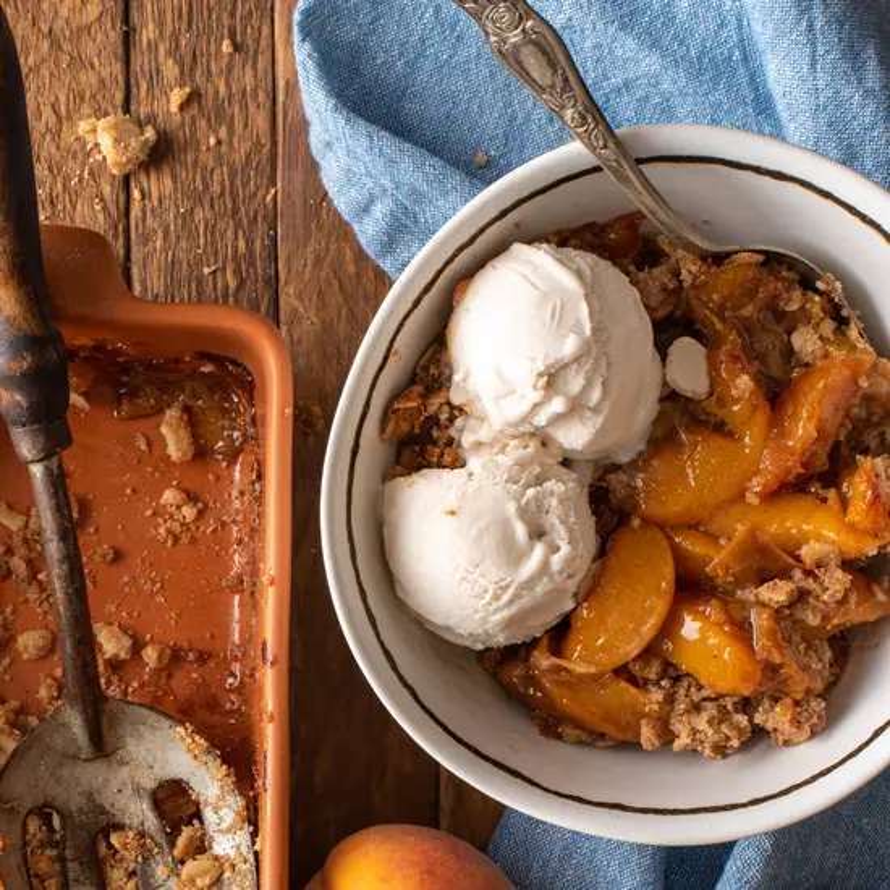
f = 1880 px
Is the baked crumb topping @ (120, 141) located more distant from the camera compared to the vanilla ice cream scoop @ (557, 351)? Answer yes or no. Yes.
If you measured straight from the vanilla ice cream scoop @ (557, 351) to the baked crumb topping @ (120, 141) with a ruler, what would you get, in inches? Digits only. 6.0
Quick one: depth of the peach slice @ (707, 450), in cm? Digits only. 44.9
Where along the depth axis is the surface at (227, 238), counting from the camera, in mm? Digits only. 523
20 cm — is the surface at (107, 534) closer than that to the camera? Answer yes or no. No.
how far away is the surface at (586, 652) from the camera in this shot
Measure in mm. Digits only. 452
